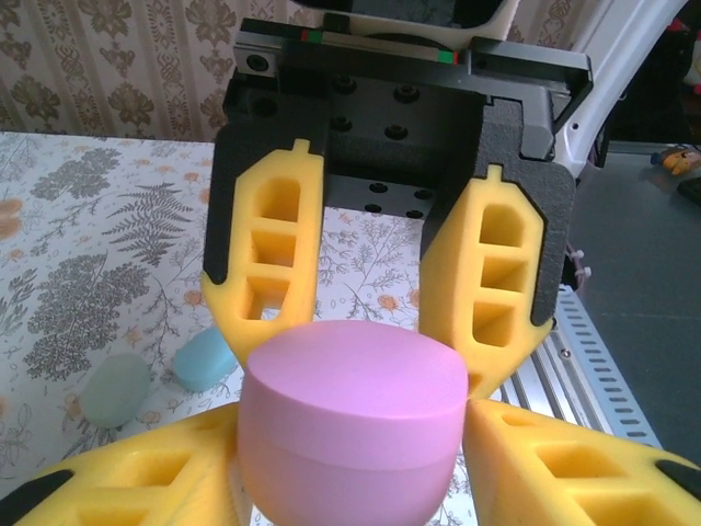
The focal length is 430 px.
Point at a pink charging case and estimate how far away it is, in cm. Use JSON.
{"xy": [352, 406], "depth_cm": 5.9}
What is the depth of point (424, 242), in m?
0.15
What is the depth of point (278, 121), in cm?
10.2
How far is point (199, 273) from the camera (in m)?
0.46
